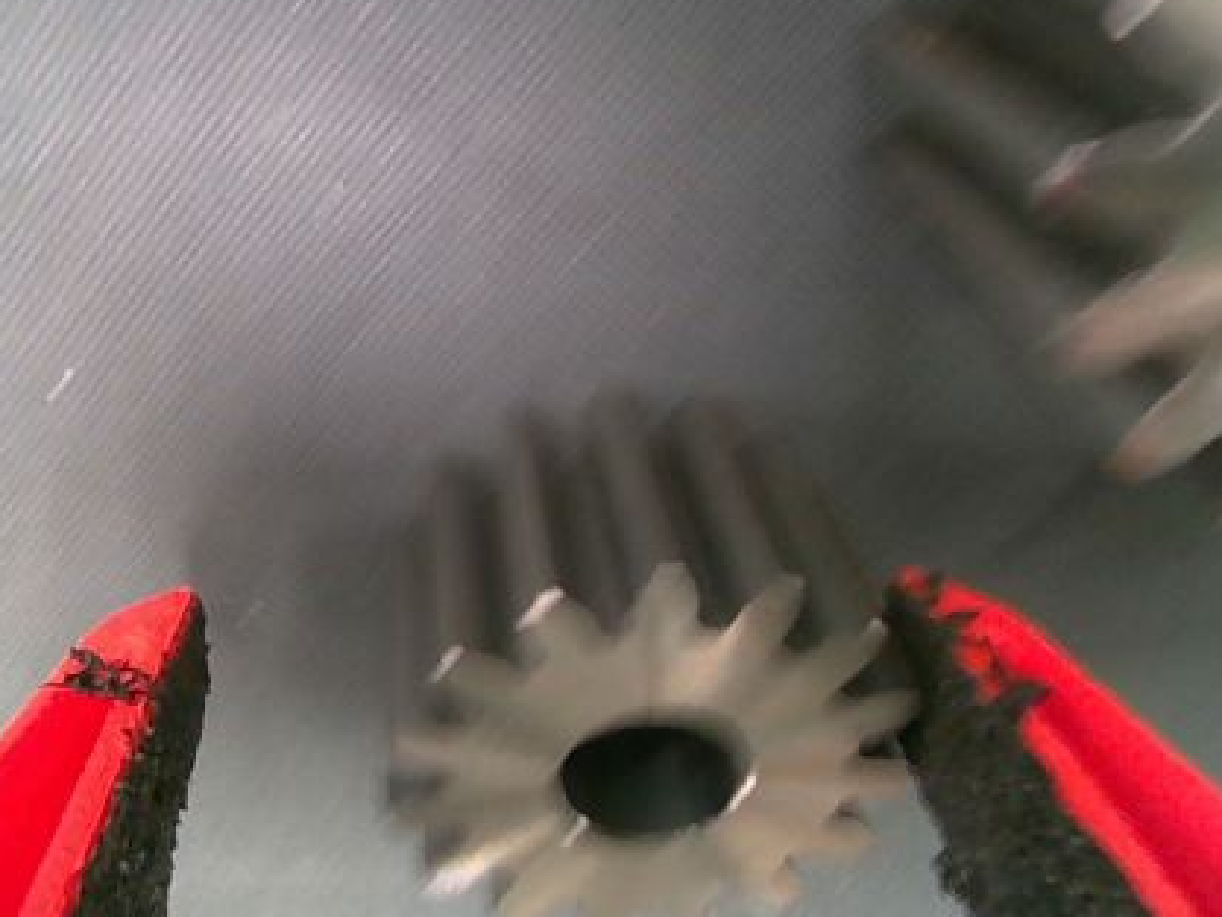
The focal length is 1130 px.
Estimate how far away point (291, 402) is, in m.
0.099
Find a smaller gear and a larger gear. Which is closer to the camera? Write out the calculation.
Smaller gear: at (649, 754), depth ≈ 9.5 cm
Larger gear: at (1170, 156), depth ≈ 6.0 cm
Compare the depths: 6.0 < 9.5
Answer: larger gear
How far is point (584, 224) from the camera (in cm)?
9.3
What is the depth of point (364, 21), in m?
0.084
